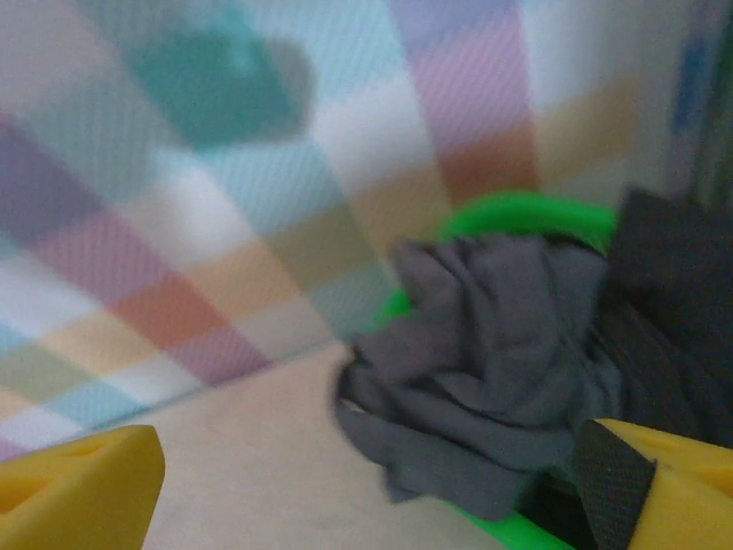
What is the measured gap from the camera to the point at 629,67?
360mm

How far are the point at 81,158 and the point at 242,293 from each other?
0.614 feet

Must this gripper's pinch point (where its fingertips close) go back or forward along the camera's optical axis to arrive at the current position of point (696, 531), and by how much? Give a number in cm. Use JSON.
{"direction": "back", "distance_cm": 3.2}

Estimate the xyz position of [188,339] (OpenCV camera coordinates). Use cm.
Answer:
(-19.1, 7.0, 49.6)

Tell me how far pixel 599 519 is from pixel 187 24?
32.6 cm

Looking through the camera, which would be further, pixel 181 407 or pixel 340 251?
pixel 181 407

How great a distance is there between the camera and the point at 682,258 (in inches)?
11.77

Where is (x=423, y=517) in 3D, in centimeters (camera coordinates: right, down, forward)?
(5.2, 20.1, 37.4)

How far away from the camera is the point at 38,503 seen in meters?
0.062

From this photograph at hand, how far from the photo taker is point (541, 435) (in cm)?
24.9

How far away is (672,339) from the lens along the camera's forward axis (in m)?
0.293

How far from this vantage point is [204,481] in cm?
47.0

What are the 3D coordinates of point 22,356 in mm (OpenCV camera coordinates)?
(-356, 84, 468)

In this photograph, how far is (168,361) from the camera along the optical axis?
1.691 ft

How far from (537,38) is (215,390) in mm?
487

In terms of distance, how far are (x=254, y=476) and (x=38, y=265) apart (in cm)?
28.2

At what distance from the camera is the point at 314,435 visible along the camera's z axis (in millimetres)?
457

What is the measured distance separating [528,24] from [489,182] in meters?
0.134

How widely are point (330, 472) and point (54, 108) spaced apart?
37.2 cm

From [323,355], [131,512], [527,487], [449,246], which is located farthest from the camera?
[323,355]

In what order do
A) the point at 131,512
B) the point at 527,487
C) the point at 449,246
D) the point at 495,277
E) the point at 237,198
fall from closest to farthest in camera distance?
the point at 131,512 < the point at 527,487 < the point at 495,277 < the point at 449,246 < the point at 237,198

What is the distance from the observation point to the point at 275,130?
13.53 inches

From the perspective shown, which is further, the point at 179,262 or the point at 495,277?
the point at 179,262

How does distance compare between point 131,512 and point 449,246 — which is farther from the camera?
point 449,246

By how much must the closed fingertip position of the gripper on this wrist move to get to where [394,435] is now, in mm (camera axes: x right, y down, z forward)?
(20, 66, 192)

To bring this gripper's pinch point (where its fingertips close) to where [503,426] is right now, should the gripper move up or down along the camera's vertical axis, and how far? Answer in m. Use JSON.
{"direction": "down", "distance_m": 0.051}

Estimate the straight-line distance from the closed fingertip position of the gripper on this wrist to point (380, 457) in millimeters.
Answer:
224
